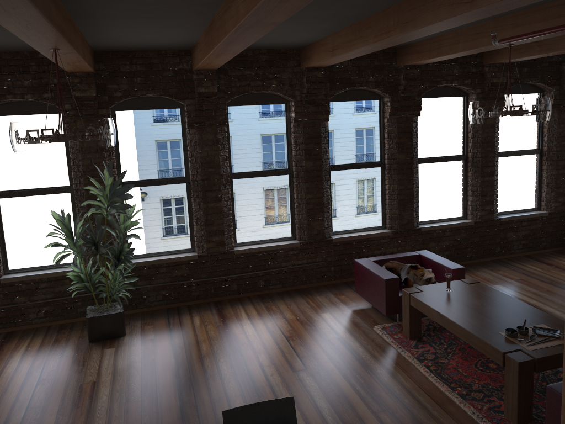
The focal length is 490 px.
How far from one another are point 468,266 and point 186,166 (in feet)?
15.3

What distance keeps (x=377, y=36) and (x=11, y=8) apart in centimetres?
305

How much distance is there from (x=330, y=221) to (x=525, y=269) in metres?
3.13

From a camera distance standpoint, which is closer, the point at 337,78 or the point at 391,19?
the point at 391,19

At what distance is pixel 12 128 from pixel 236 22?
6.38 ft

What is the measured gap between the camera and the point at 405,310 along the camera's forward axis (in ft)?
17.6

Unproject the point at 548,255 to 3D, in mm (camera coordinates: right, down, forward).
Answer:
(4404, 1099, 8086)

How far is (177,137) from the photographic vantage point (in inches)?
259

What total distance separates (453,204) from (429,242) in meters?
0.78

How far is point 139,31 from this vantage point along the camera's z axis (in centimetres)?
481

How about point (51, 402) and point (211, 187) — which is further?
point (211, 187)

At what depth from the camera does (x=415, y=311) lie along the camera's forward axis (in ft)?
17.4

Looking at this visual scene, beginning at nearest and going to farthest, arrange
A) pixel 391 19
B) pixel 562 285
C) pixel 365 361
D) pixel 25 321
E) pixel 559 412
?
pixel 559 412 → pixel 391 19 → pixel 365 361 → pixel 25 321 → pixel 562 285

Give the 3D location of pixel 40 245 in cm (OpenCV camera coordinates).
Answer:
(-311, 72, 626)

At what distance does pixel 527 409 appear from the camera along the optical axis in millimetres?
3815

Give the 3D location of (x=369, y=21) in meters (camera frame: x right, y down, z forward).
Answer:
(0.82, -1.59, 4.63)

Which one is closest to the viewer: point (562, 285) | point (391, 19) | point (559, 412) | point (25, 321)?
point (559, 412)

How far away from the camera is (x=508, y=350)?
3924 mm

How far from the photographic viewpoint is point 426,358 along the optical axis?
491cm

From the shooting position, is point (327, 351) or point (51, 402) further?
point (327, 351)

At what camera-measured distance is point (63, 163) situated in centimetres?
623

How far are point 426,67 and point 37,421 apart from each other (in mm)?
6426

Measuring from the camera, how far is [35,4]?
2.56 m
